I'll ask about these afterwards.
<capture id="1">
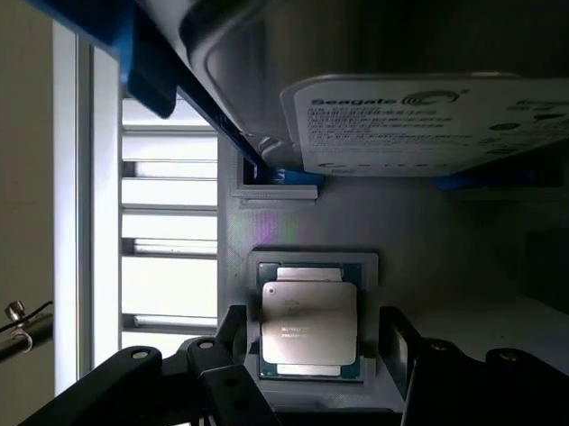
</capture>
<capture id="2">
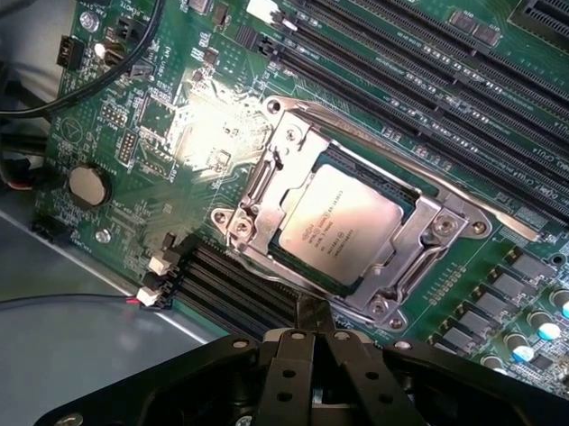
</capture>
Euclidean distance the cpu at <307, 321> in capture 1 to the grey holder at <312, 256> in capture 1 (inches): 1.1
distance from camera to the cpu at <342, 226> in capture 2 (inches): 5.7
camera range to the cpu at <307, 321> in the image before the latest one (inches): 6.1
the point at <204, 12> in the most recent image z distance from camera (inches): 5.4
